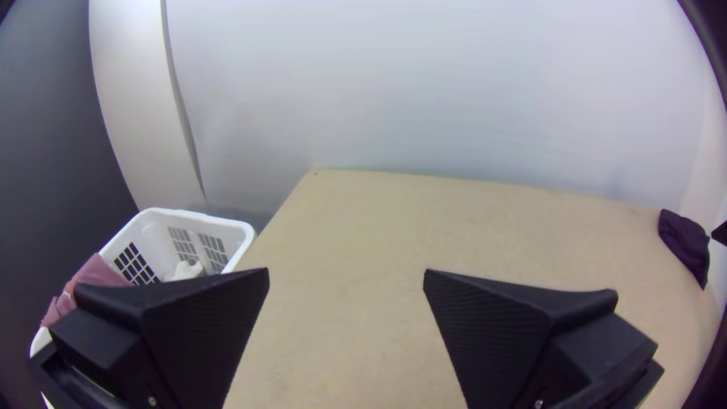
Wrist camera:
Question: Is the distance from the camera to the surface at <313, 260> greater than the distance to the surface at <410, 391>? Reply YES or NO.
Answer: YES

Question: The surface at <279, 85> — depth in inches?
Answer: 20.4in

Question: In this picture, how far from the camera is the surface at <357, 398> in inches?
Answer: 8.3in

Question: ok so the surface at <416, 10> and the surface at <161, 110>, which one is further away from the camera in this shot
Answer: the surface at <161, 110>

